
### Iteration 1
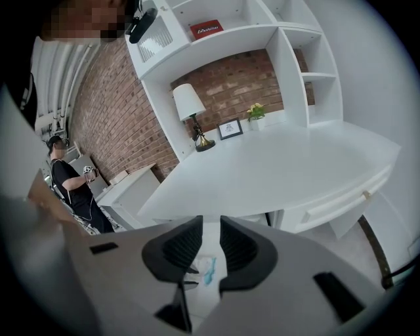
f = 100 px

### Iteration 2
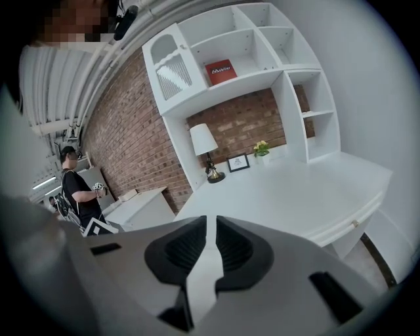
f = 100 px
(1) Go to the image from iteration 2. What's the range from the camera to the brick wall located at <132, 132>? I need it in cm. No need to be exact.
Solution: I'd say 99 centimetres.
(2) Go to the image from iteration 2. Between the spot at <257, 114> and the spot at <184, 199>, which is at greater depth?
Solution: The spot at <184, 199> is farther.
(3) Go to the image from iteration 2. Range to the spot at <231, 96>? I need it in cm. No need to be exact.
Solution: It's about 58 centimetres away.
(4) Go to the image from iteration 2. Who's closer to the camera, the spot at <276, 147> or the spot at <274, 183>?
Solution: I'd say the spot at <274, 183>.
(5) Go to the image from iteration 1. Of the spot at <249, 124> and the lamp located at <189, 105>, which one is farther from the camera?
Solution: My answer is the spot at <249, 124>.
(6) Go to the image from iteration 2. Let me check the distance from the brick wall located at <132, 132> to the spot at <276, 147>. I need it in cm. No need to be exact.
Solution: I get 152 centimetres.
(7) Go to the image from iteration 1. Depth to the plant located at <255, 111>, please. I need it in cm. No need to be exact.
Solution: About 51 centimetres from the camera.
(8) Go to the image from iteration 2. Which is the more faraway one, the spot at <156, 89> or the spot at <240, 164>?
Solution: That's the spot at <240, 164>.
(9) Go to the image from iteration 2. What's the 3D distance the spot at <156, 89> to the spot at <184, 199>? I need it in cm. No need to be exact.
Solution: It comes to 107 centimetres.
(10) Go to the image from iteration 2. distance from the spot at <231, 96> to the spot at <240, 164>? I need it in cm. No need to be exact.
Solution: 49 centimetres or so.
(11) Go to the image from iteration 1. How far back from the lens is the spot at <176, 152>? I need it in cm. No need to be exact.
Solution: Roughly 55 centimetres from the viewpoint.
